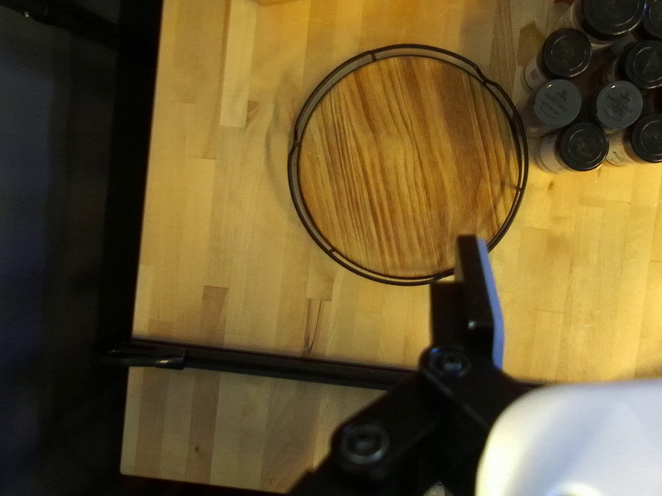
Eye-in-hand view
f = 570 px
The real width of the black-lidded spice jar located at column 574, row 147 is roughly 1.6 in.
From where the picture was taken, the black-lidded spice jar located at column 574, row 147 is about 19.7 in away.
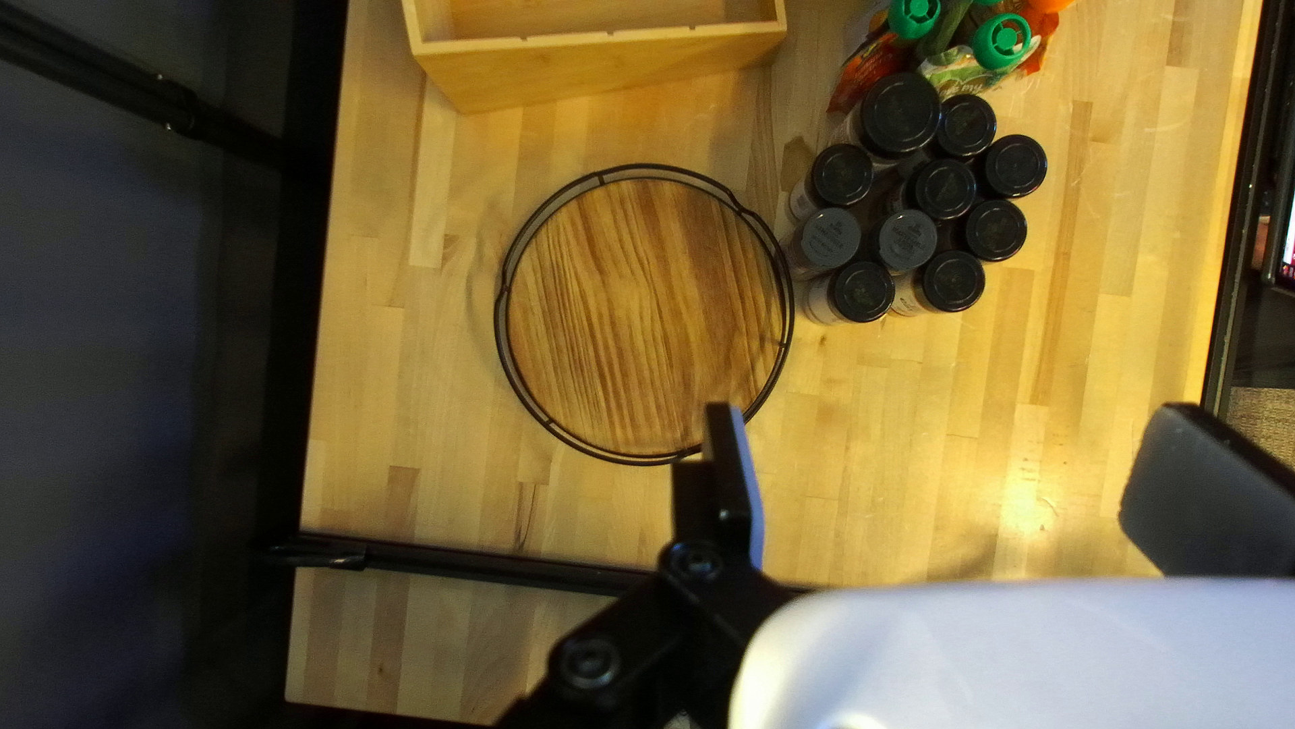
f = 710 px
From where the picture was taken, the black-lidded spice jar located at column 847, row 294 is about 19.7 in away.
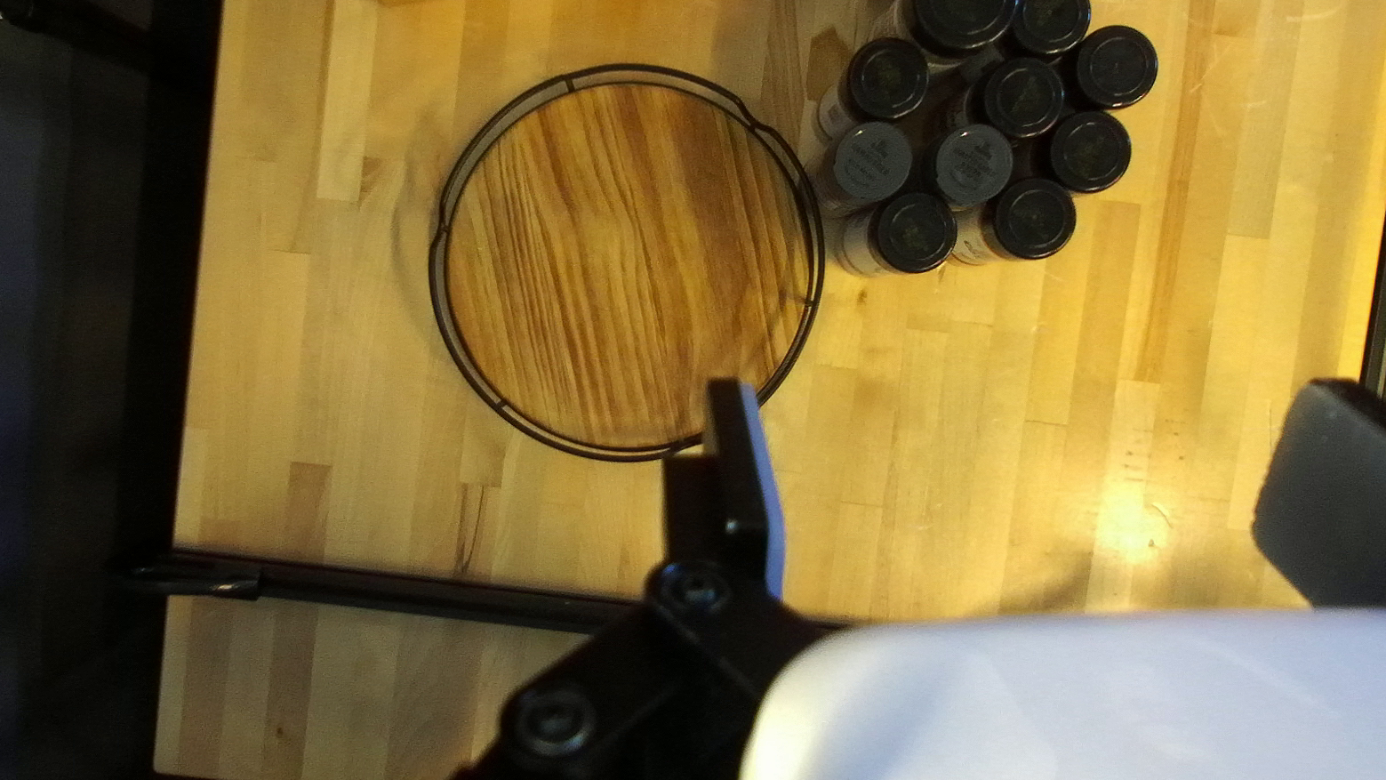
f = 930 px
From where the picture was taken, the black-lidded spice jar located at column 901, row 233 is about 19.7 in away.
